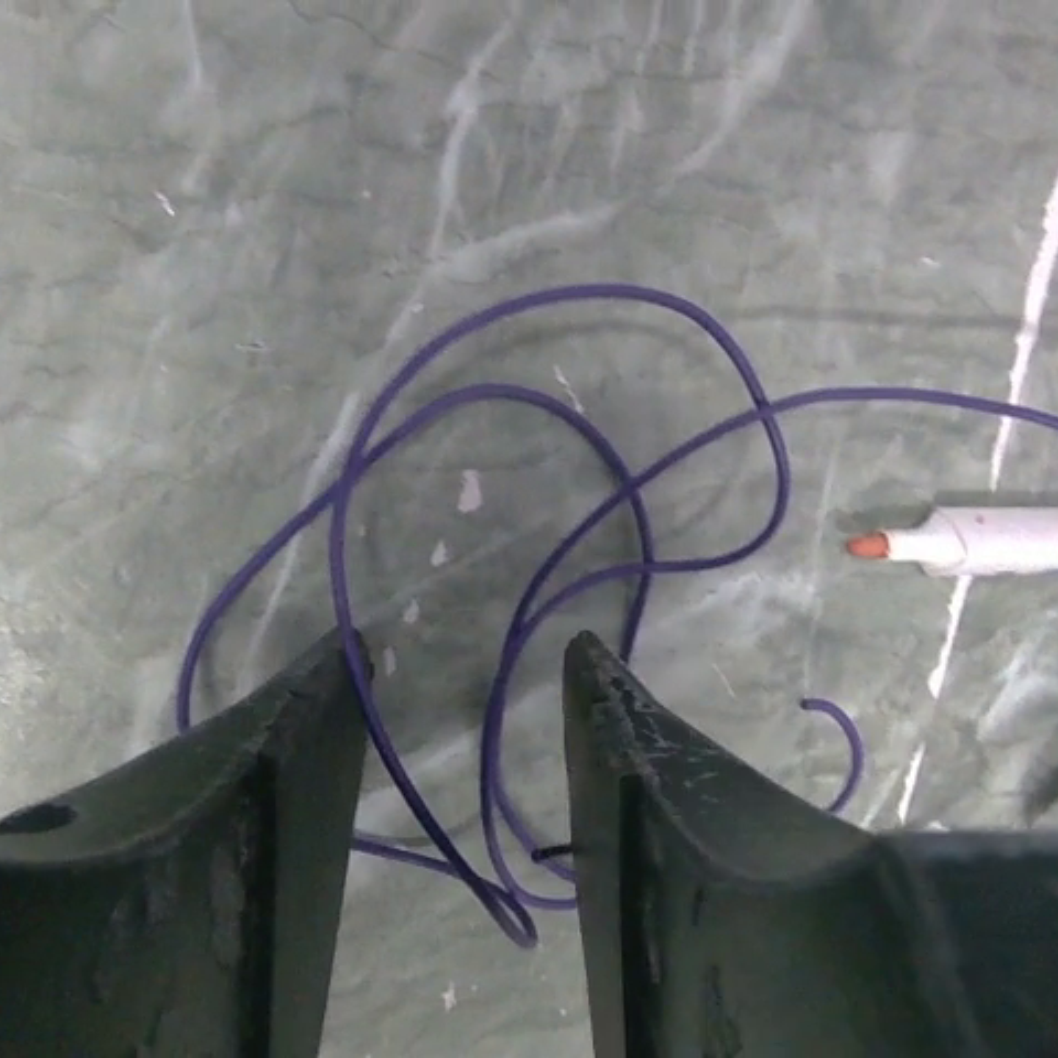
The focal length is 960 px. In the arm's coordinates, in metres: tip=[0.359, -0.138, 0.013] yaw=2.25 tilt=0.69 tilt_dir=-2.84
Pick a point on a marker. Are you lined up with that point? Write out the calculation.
Marker: pixel (975, 541)
Where the gripper would land if lowered vertically: (451, 629)
Error right in the picture ≈ 0.093 m
Error up in the picture ≈ 0.011 m
Picture right, in the arm's axes = (cos(yaw), sin(yaw)) = (cos(2.25), sin(2.25)) = (-0.628, 0.778)
Picture up, in the arm's axes = (-sin(yaw), cos(yaw)) = (-0.778, -0.628)
Move = error right · picture right + error up · picture up = 0.093 · (-0.628, 0.778) + 0.011 · (-0.778, -0.628) = (-0.067, 0.065) m
New position = tip + move = (0.359, -0.138) + (-0.067, 0.065) = (0.292, -0.073) m
Distance to move = √((-0.067)² + 0.065²) = 0.093 m
Lined up (within 0.02 m)? 0.093 ≥ 0.02, so no
